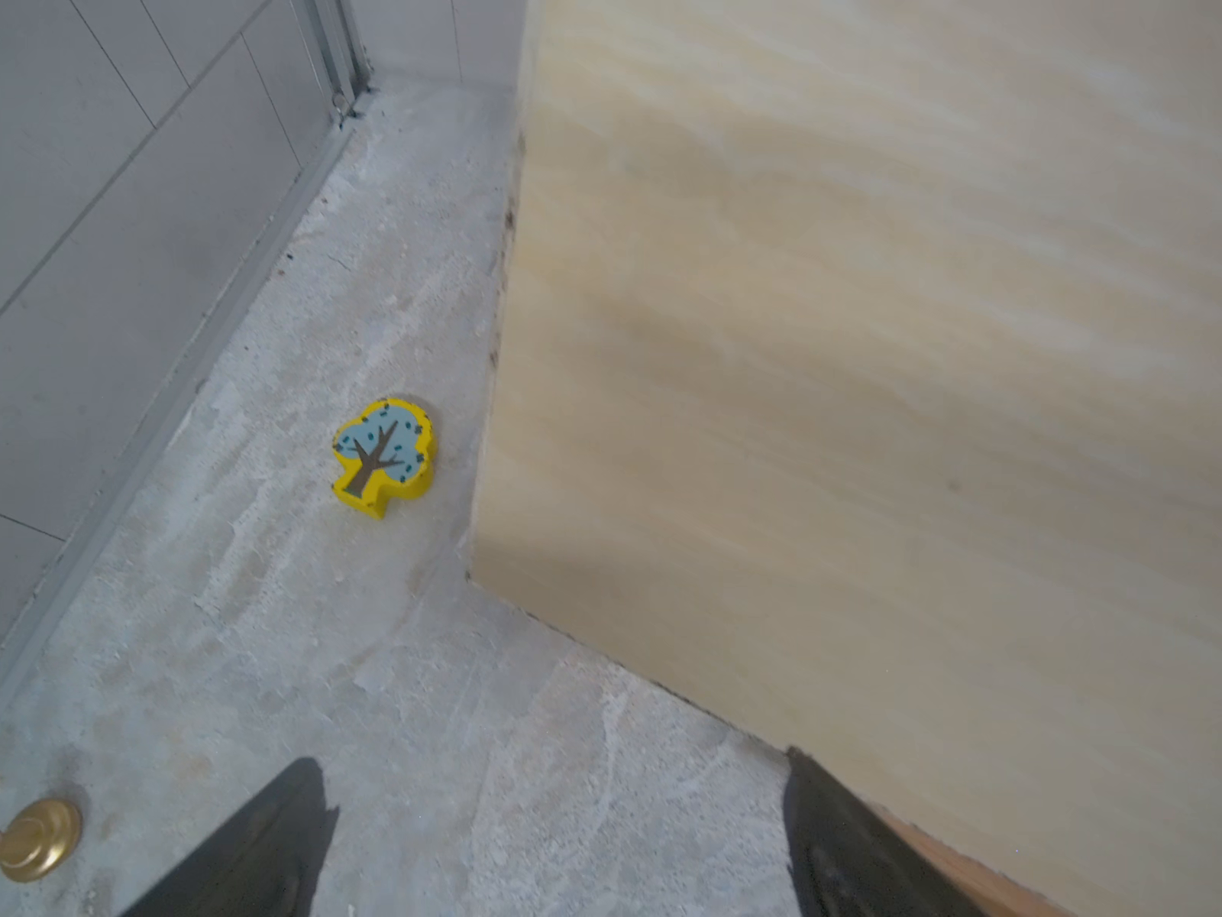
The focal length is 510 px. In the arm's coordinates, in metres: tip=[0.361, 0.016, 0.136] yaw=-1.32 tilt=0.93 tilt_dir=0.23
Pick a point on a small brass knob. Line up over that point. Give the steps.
Small brass knob: at (5, 850)
Spot straight below the gripper: (549, 761)
Gap right in the picture ≈ -0.205 m
Gap up in the picture ≈ -0.027 m
Picture right, in the arm's axes = (cos(yaw), sin(yaw)) = (cos(-1.32), sin(-1.32)) = (0.248, -0.969)
Picture up, in the arm's axes = (-sin(yaw), cos(yaw)) = (0.969, 0.248)
Move = gap right * picture right + gap up * picture up = -0.205 * (0.248, -0.969) + (-0.027) * (0.969, 0.248) = (-0.077, 0.192) m
Goal = tip + move = (0.361, 0.016) + (-0.077, 0.192) = (0.284, 0.208) m
Length of the move = sqrt((-0.077)^2 + 0.192^2) = 0.207 m
Lined up to begin with (within 0.02 m)? 0.207 >= 0.02, so no
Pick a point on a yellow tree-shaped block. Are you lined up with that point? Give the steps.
Yellow tree-shaped block: at (383, 456)
Spot straight below the gripper: (549, 761)
Gap right in the picture ≈ -0.080 m
Gap up in the picture ≈ 0.123 m
Picture right, in the arm's axes = (cos(yaw), sin(yaw)) = (cos(-1.32), sin(-1.32)) = (0.248, -0.969)
Picture up, in the arm's axes = (-sin(yaw), cos(yaw)) = (0.969, 0.248)
Move = gap right * picture right + gap up * picture up = -0.080 * (0.248, -0.969) + 0.123 * (0.969, 0.248) = (0.099, 0.108) m
Goal = tip + move = (0.361, 0.016) + (0.099, 0.108) = (0.460, 0.124) m
Length of the move = sqrt(0.099^2 + 0.108^2) = 0.147 m
Lined up (within 0.02 m)? 0.147 >= 0.02, so no
